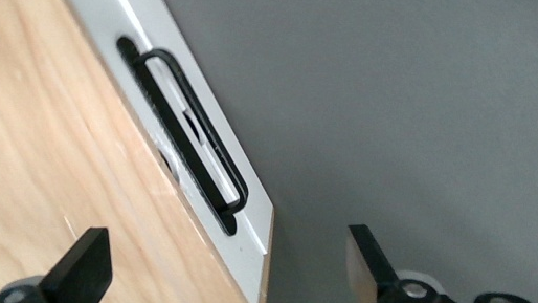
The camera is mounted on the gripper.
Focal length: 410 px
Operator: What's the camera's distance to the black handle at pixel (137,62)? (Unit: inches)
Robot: Estimated at 13.4 in.
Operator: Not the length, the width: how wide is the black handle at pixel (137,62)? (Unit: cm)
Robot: 3.8 cm wide.
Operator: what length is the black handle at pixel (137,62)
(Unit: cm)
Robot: It's 16.5 cm long.
